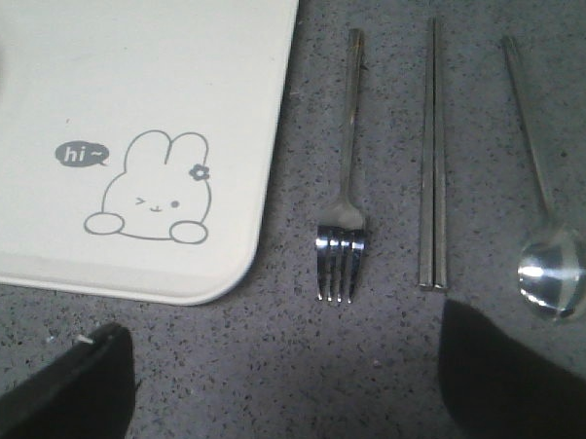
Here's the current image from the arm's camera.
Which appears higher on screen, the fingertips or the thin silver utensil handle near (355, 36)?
the thin silver utensil handle near (355, 36)
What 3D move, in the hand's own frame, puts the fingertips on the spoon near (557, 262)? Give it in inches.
right: 5.3in / down: 1.3in / forward: 4.9in
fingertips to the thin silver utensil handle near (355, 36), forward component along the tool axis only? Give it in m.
0.242m
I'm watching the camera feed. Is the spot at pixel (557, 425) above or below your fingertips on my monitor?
below
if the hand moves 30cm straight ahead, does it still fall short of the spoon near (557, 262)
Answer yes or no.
no
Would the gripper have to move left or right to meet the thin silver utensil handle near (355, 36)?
right
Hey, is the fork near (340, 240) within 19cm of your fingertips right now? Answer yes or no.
yes
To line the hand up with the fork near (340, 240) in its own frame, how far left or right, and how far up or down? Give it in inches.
right: 1.1in / down: 1.0in
